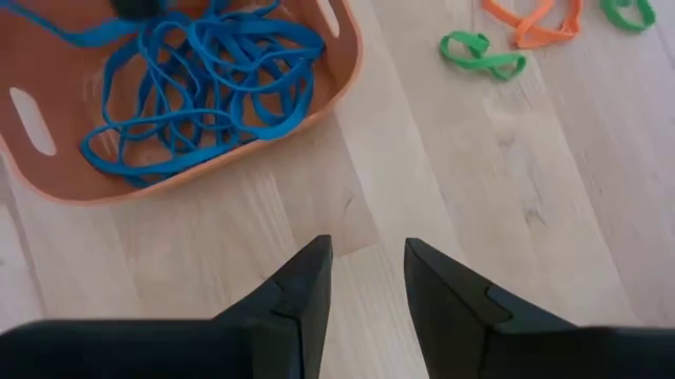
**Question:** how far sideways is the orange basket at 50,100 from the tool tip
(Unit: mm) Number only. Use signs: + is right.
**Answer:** -155

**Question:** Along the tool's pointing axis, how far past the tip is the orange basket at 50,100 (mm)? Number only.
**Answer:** 77

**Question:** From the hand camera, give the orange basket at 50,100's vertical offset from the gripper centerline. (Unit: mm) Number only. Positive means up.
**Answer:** +39

